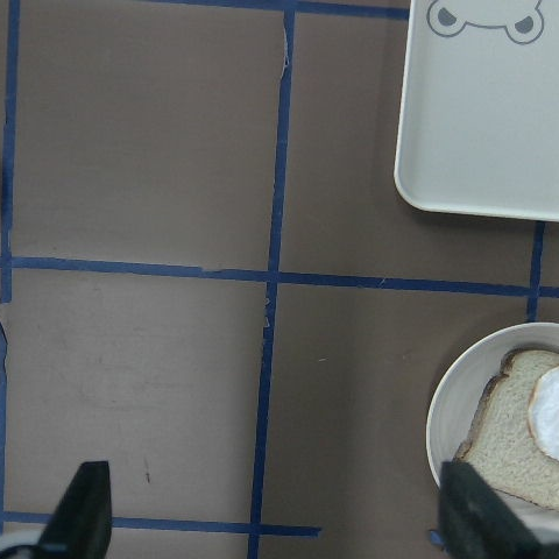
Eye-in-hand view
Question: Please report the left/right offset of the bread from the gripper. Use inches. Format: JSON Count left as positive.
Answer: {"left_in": -9.1}

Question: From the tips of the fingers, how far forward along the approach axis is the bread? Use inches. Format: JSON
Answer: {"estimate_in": 12.4}

